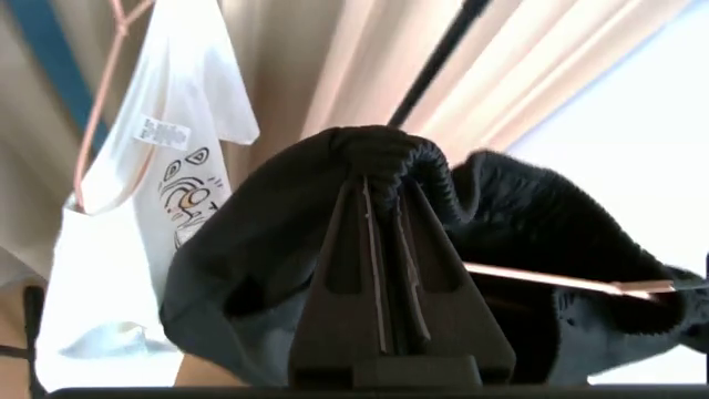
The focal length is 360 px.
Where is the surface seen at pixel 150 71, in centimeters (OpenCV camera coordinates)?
(-17.7, -11.4, 31.7)

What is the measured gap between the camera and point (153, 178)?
0.350 m

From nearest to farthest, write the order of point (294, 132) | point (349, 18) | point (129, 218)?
point (129, 218) → point (349, 18) → point (294, 132)

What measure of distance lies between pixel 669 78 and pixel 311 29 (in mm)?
941

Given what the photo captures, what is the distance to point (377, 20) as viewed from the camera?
62.0 centimetres

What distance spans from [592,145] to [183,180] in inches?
46.35

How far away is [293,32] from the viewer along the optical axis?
1.934ft

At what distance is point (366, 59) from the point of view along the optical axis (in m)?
0.703

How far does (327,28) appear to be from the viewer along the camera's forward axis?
613 millimetres

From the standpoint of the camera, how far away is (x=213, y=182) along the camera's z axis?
56.3 cm

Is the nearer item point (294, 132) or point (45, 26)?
point (45, 26)

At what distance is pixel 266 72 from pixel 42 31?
31.4 centimetres

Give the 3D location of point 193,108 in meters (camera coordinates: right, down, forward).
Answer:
(-0.187, -0.110, 0.427)

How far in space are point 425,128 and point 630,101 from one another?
57.9cm

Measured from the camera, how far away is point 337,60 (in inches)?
27.21

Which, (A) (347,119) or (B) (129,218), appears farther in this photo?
(A) (347,119)

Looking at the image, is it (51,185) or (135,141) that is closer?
(135,141)

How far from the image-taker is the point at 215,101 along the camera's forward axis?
1.868 ft

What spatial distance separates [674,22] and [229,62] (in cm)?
102.2

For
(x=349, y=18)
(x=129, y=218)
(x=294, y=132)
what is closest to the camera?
(x=129, y=218)

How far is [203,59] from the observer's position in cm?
47.9

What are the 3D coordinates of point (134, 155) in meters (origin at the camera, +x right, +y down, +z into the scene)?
(-0.187, -0.038, 0.310)

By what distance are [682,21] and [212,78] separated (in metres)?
1.061
